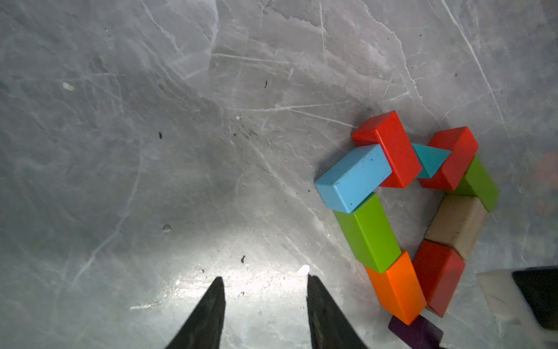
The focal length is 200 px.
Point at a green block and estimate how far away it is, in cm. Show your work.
Pixel: (365, 224)
Opposite edges: (350, 245), (390, 226)
Size in pixels = √((390 - 350)² + (245 - 226)²) = 44 px
Physical size ≈ 3.8 cm
Distance = focal length · physical size / size in pixels = 200 · 3.8 / 44 = 17.3 cm
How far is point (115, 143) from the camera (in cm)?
13.0
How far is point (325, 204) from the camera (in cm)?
18.2
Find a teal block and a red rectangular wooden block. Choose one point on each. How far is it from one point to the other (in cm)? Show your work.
Teal block: pixel (431, 155), depth ≈ 18.6 cm
Red rectangular wooden block: pixel (438, 264), depth ≈ 20.0 cm
Difference across the image ≈ 10.6 cm
Depth difference = 20.0 - 18.6 = 1.4 cm
Straight-line distance = √(difference across the image² + depth difference²) = √(10.6² + 1.4²) = 10.7 cm
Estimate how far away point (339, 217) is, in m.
0.180
